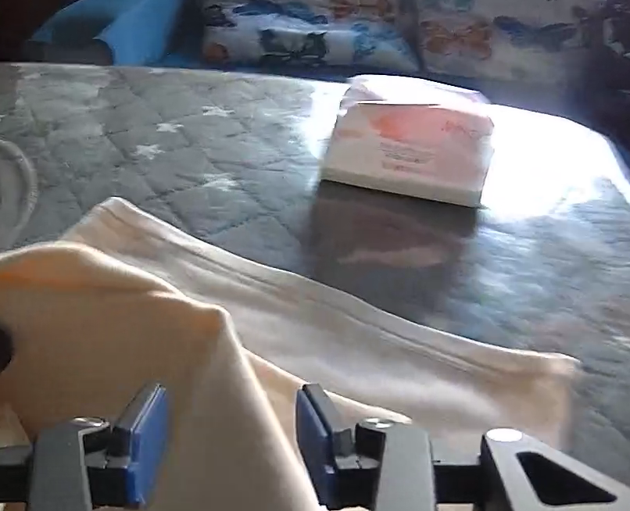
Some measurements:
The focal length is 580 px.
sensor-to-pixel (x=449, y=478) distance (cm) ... 8.9
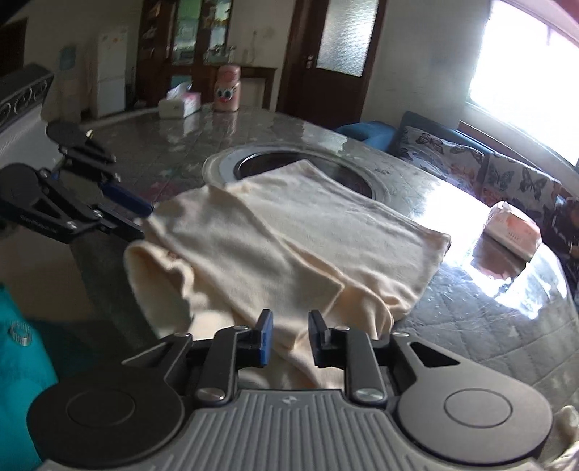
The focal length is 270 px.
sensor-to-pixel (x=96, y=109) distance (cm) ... 282.9
